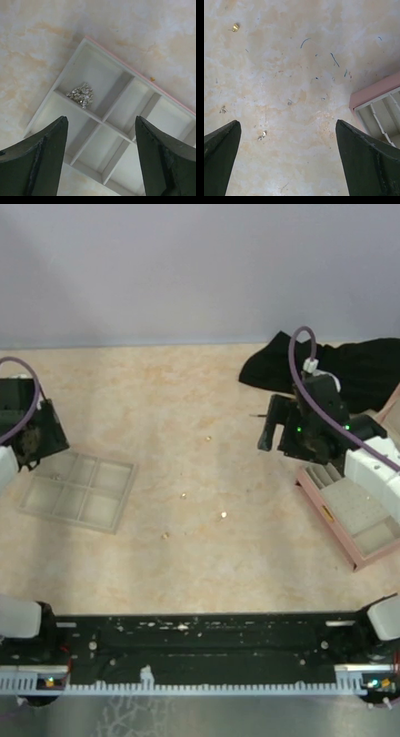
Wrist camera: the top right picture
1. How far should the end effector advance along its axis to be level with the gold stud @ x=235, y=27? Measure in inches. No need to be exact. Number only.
8
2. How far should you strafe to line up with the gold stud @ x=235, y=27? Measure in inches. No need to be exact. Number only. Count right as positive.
-4
